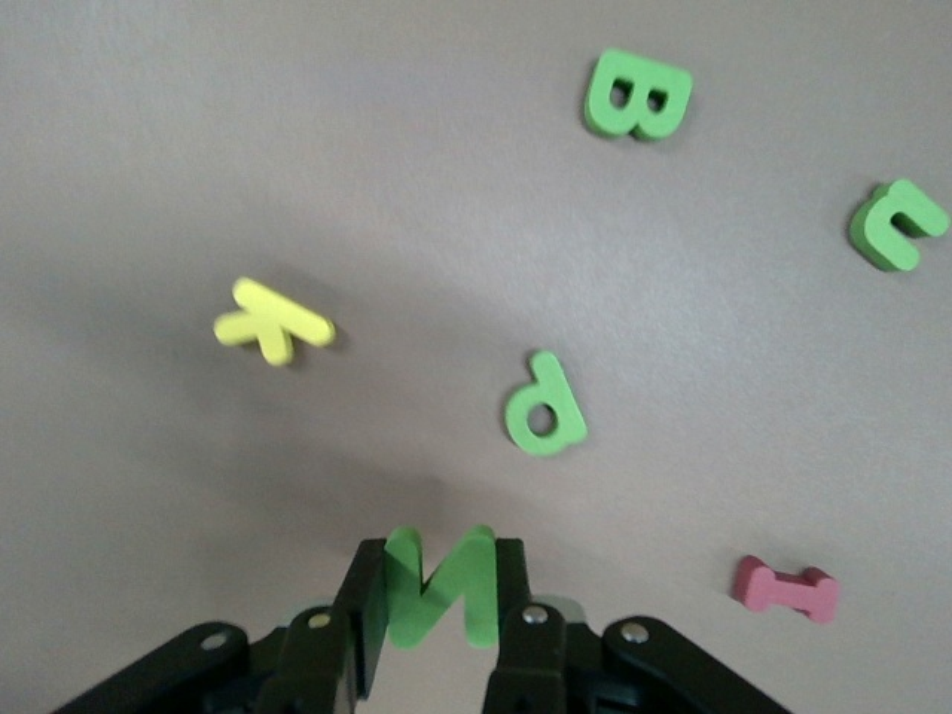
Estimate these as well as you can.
Looking at the picture, what's the actual width of the green letter @ 652,82?
Answer: 3.1 cm
